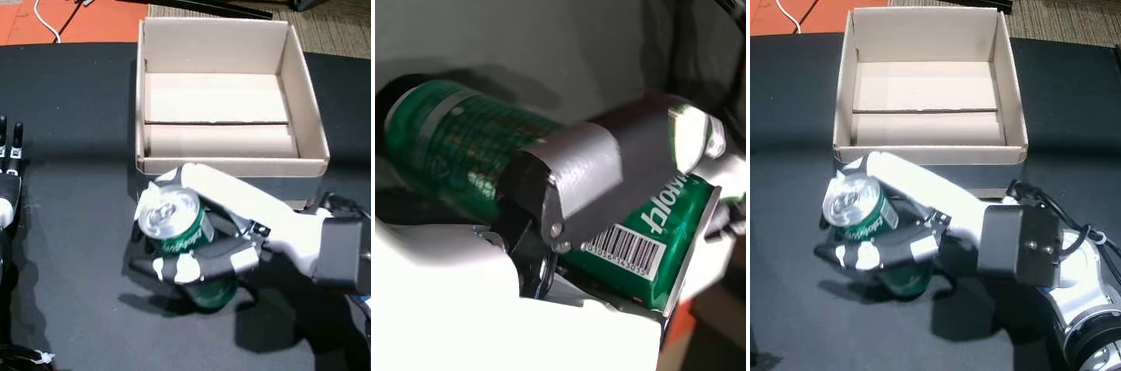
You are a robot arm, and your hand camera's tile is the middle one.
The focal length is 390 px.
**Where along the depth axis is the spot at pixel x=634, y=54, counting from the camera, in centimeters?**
29.0 centimeters

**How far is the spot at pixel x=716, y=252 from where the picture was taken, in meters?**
0.604 meters

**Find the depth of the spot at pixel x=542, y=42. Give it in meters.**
0.236 meters

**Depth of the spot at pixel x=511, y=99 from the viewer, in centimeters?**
24.2 centimeters

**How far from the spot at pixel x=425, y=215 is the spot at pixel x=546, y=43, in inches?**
4.9 inches

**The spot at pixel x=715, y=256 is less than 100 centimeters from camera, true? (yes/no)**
yes

